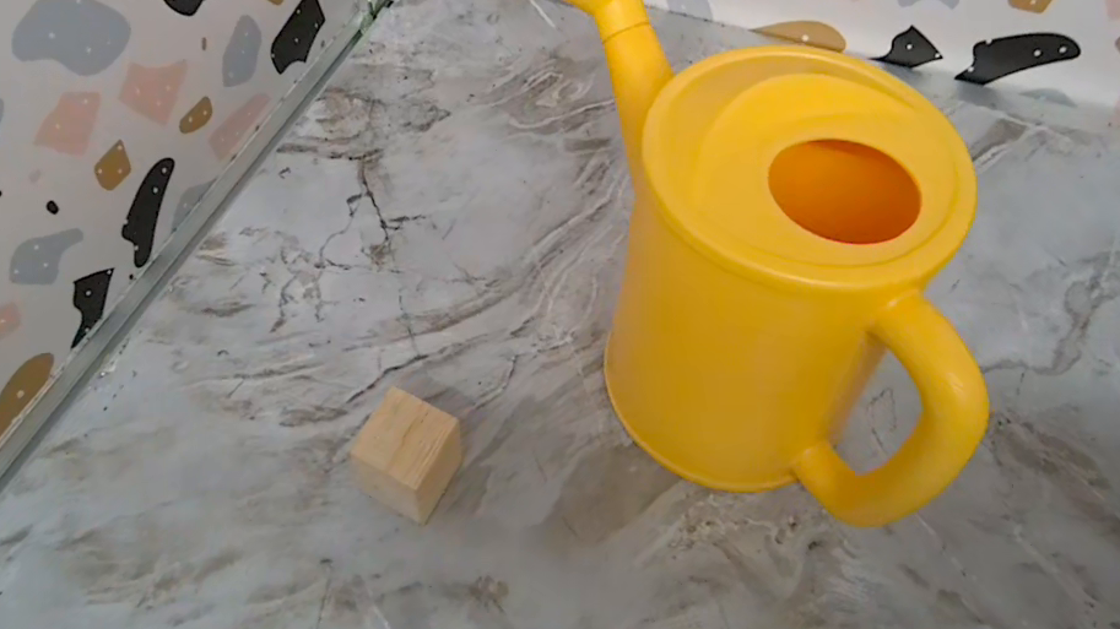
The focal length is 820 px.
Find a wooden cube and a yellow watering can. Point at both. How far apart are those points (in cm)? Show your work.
Wooden cube: at (407, 451), depth ≈ 29.4 cm
Yellow watering can: at (768, 298), depth ≈ 23.0 cm
Difference in the image plane ≈ 11.8 cm
Depth difference = 29.4 - 23.0 = 6.4 cm
Total distance = sqrt(difference in the image plane^2 + depth difference^2) = sqrt(11.8^2 + 6.4^2) = 13.4 cm
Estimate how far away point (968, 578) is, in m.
0.288
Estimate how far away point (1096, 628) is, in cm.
27.6
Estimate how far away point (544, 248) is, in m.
0.385
